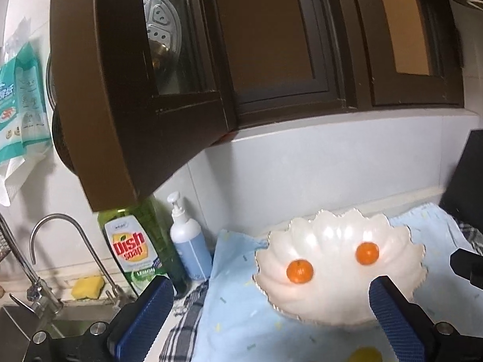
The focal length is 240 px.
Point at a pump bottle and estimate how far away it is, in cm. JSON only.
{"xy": [189, 244], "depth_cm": 41.5}
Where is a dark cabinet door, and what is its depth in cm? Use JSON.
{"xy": [116, 78], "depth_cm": 12.5}
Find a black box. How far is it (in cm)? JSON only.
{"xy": [472, 185], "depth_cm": 39.6}
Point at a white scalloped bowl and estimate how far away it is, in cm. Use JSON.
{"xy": [337, 296], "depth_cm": 37.3}
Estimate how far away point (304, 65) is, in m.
0.51
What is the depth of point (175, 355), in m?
0.31
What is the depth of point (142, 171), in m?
0.16
